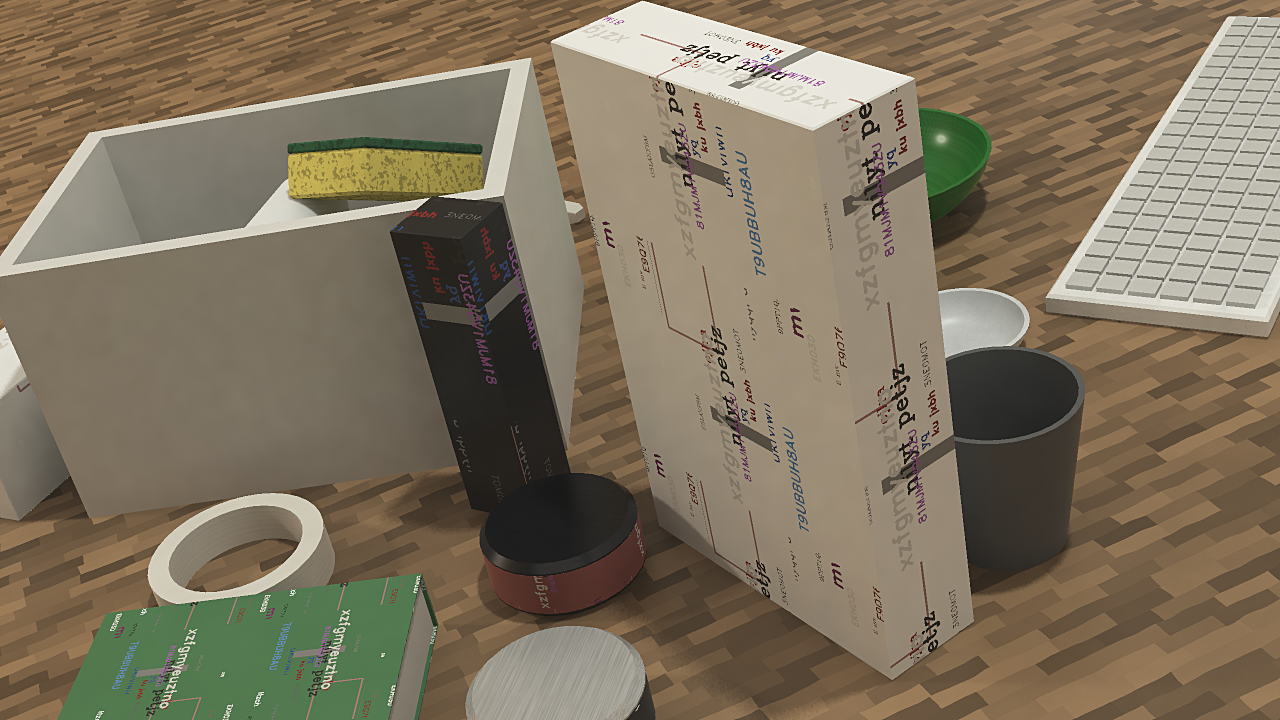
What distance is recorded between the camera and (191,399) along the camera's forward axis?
994 millimetres

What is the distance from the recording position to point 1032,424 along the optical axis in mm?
863

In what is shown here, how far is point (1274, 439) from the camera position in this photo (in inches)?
35.13

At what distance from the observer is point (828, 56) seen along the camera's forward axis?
2.310ft

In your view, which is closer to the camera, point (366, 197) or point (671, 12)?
point (671, 12)

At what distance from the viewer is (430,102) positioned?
1.095m

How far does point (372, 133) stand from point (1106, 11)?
65.7 cm

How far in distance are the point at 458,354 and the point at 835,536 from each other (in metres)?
0.243

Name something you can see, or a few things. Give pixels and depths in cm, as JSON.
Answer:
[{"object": "box", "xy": [778, 317], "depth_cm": 72.8}]

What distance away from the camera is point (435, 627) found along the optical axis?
0.887 meters

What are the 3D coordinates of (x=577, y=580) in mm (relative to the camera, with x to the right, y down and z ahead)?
(-32, 112, 862)

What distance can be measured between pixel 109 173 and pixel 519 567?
445 millimetres

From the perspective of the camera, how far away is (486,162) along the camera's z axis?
3.662 ft

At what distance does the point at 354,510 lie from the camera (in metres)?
0.995

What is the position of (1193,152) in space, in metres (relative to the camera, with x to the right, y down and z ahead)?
(0.372, -0.139, 1.141)

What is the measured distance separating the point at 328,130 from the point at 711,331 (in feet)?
1.391

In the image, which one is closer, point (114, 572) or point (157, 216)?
point (114, 572)

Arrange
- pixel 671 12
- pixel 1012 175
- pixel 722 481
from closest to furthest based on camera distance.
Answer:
1. pixel 671 12
2. pixel 722 481
3. pixel 1012 175
